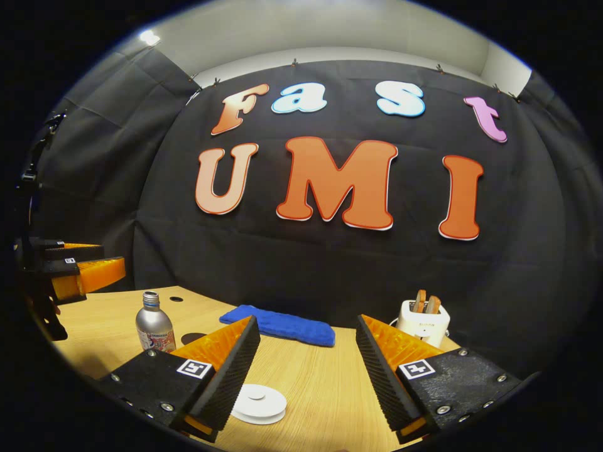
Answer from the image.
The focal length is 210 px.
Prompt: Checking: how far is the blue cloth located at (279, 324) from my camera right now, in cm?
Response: approx. 52.2 cm

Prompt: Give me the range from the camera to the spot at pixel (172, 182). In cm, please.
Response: approx. 77.4 cm

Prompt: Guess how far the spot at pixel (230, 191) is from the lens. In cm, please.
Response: approx. 68.2 cm

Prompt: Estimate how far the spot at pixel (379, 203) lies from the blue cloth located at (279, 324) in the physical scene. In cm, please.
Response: approx. 49.0 cm

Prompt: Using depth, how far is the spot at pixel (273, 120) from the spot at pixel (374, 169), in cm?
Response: approx. 44.2 cm

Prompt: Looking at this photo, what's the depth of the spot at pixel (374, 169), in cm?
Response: approx. 53.1 cm

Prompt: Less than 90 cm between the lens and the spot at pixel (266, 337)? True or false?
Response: true

